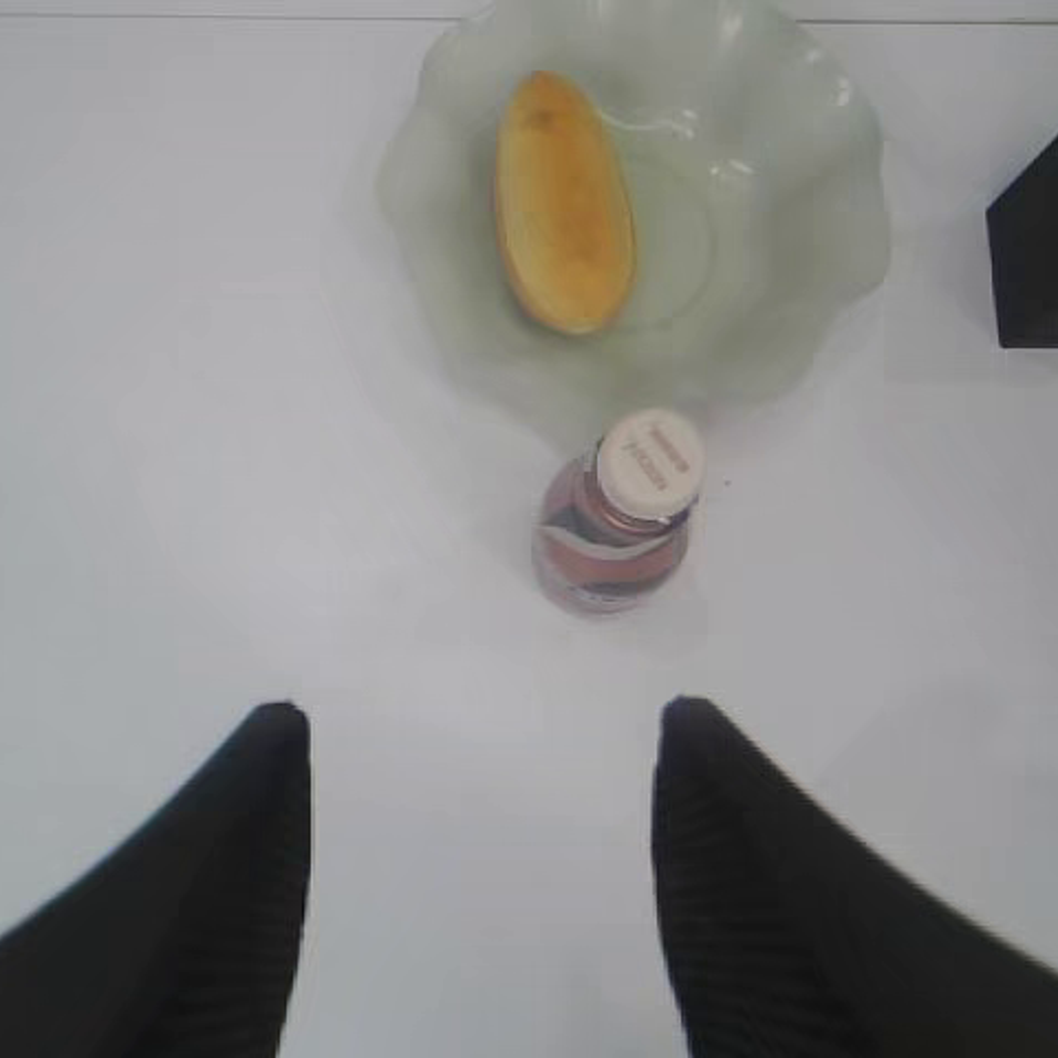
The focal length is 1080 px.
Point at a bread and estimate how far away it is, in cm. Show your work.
Pixel: (560, 197)
Edges: (545, 71), (578, 333)
Span in the image = √((578 − 545)² + (333 − 71)²) = 264 px
Actual span ≈ 11.7 cm
Depth = focal length × actual span ÷ span in the image = 1080 × 11.7 ÷ 264 = 47.9 cm
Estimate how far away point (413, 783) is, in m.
0.460
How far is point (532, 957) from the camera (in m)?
0.443
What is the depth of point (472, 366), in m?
0.503
